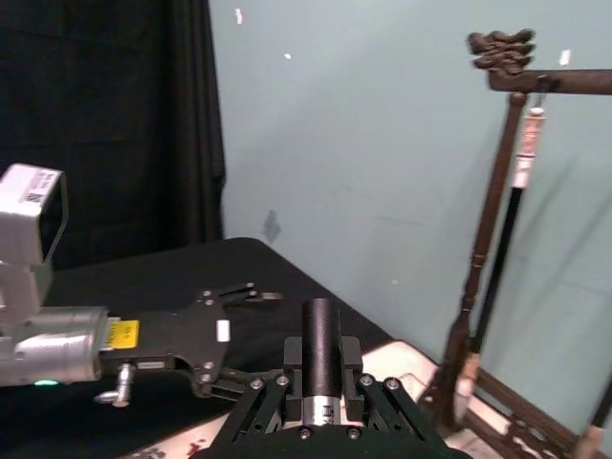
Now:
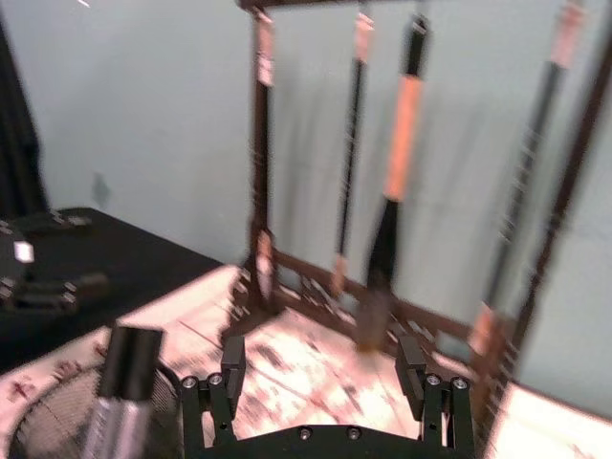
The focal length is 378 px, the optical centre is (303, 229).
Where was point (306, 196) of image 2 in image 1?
[515, 293]
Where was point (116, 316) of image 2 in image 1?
hidden
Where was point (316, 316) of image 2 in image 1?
out of view
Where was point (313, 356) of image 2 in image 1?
out of view
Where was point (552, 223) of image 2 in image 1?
out of view
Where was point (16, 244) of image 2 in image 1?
[218, 322]
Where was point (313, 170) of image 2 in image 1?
[532, 266]
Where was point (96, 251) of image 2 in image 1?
hidden
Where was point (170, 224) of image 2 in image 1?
[337, 277]
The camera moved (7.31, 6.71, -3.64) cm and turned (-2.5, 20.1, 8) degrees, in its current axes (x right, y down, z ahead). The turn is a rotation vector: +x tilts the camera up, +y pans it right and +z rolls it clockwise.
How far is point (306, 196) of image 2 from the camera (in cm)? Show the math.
In image 1: (515, 293)
Lens distortion: small
With the camera's turn undone = (515, 293) rotated by (2.5, -20.1, -8) degrees = (369, 252)
Disparity in x = 369 - 306 = 63 px
Pixels from centre = 369 - 303 = 66 px
Depth = (focal length · move right - pixels from centre · move ahead) / disparity = (378 · 7.31 - 66 · (-3.64)) / 63 = (2763.18 - (-240.24)) / 63 = 3003.42 / 63 = 47.7 cm
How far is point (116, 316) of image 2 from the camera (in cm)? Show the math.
In image 1: hidden, so can't triangulate
Estimated depth ≈ 44.5 cm
